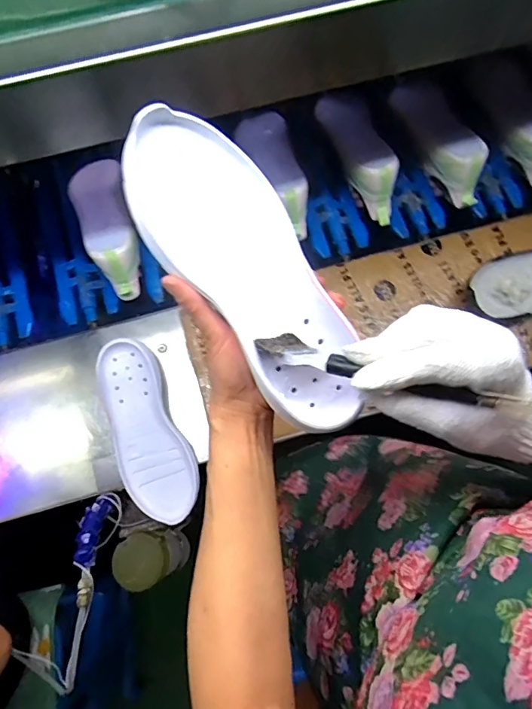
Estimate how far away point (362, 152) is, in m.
0.670
